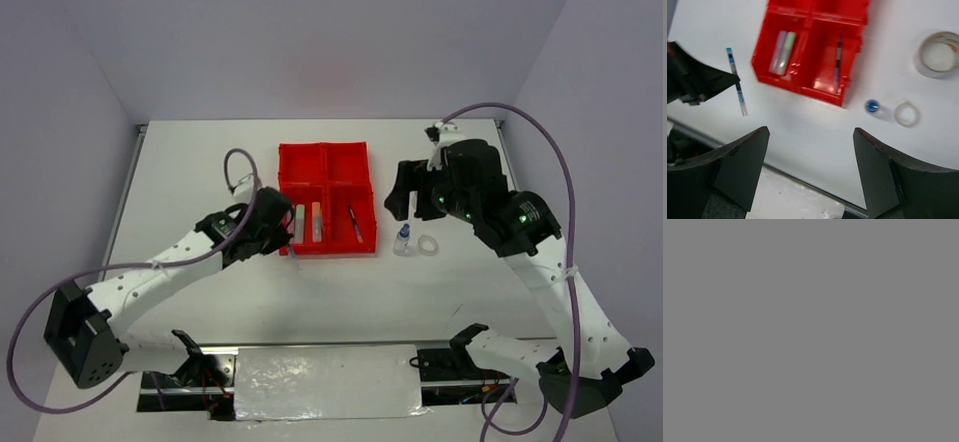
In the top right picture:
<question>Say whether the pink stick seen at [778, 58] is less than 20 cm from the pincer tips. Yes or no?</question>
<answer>no</answer>
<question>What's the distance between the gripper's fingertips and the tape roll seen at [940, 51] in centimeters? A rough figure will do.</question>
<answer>roughly 39 cm</answer>
